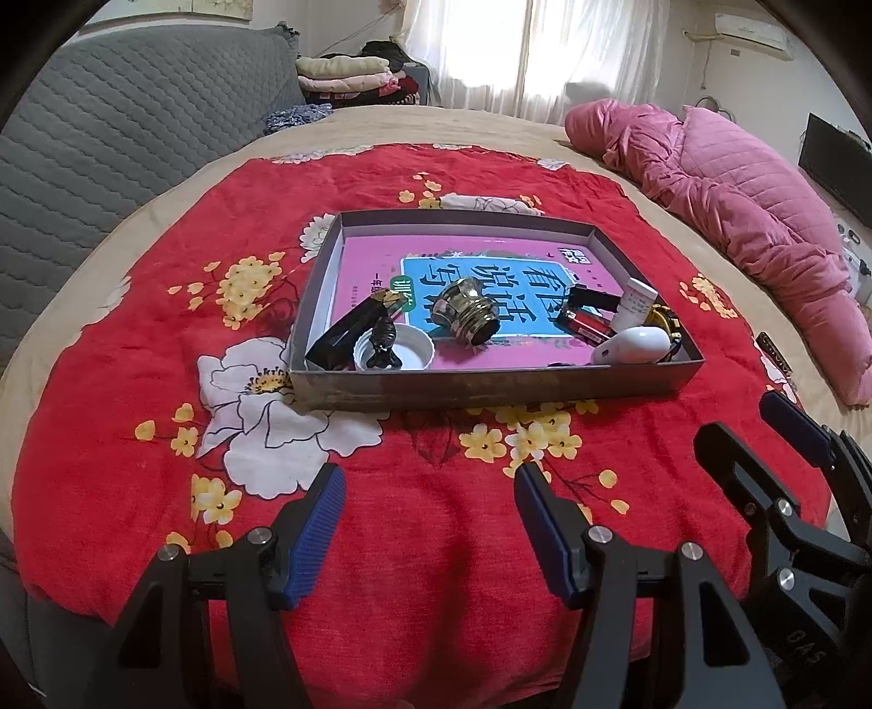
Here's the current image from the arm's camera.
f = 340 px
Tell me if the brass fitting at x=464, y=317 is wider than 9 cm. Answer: No.
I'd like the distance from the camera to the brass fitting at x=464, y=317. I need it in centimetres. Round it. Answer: It's 21 cm away.
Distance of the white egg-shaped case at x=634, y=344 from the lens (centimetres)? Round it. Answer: About 18 cm.
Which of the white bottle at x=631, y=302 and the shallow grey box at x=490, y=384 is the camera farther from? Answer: The white bottle is more distant.
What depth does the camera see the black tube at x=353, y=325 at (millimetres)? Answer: About 210 mm from the camera.
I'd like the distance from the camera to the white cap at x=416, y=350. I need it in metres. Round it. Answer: Roughly 0.22 m.
